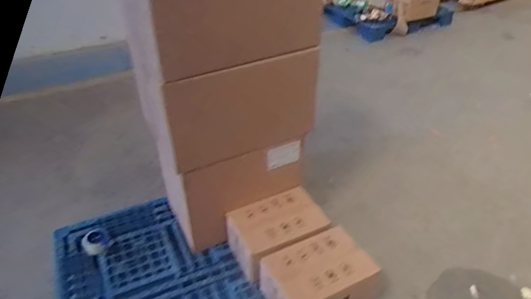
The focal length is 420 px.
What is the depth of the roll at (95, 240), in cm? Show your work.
Edge pixels: (80, 241), (109, 241)
Physical size ≈ 12.0 cm
Size in pixels = 109 - 80 = 29 px
Depth = focal length * physical size / size in pixels = 420 * 12.0 / 29 = 173.8 cm
